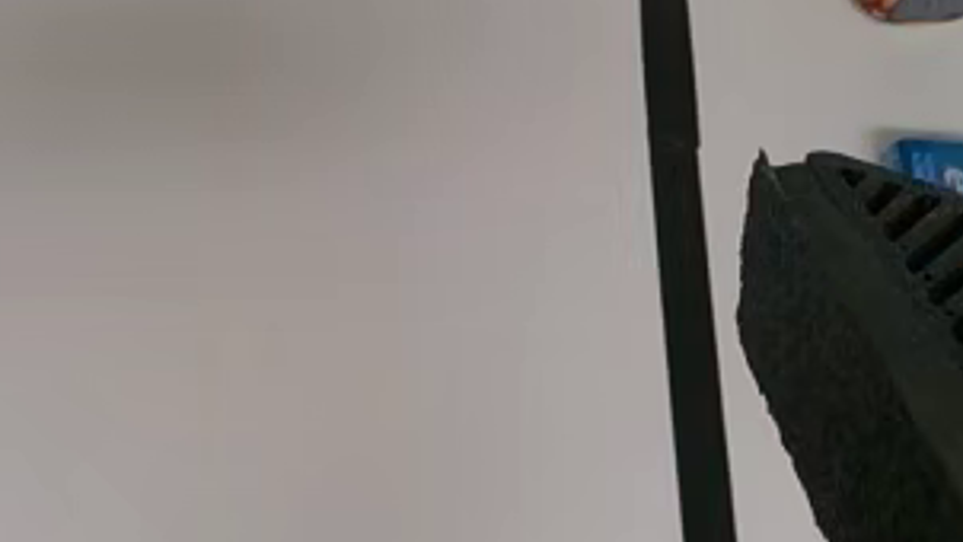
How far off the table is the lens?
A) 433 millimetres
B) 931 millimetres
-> A
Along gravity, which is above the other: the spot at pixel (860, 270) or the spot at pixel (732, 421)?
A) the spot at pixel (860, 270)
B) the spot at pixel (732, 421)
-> A
